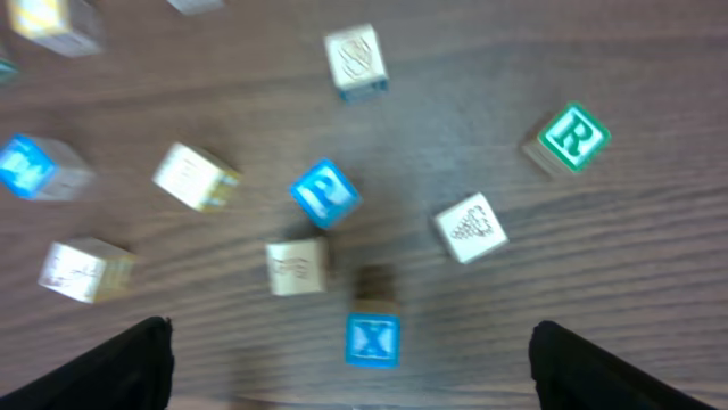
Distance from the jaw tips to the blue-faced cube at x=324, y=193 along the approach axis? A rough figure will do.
Approximately 5 inches
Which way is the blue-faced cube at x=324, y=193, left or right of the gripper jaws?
Left
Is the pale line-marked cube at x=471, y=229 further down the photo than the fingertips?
No
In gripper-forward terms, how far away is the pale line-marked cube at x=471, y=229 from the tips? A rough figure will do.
Approximately 4 inches
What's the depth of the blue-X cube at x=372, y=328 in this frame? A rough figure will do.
Approximately 8 inches
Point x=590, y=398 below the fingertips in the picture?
Yes
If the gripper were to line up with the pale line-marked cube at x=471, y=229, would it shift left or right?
Right
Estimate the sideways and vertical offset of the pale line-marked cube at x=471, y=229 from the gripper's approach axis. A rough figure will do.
2 inches right and 1 inch down
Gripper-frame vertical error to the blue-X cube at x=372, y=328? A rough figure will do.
3 inches down
